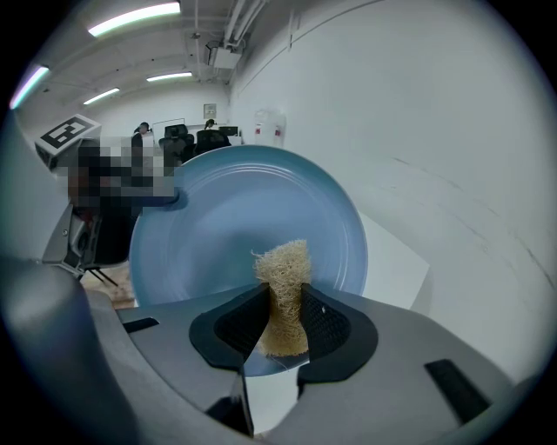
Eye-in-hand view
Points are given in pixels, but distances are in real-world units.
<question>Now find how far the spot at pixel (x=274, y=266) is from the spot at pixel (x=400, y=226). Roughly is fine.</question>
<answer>68 centimeters</answer>
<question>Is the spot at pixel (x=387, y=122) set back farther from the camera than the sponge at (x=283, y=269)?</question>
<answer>yep</answer>
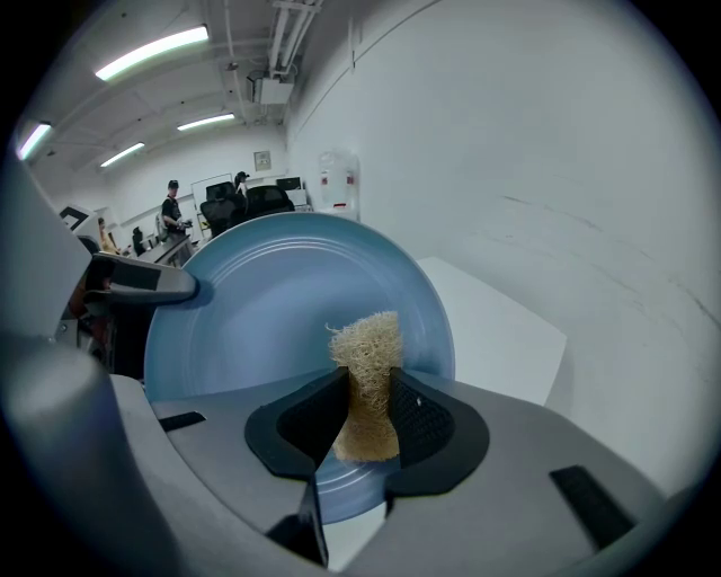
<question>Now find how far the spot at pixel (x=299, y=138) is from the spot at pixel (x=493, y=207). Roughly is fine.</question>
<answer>353 centimeters</answer>
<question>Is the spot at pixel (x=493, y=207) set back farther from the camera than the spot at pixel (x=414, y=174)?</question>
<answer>nope</answer>
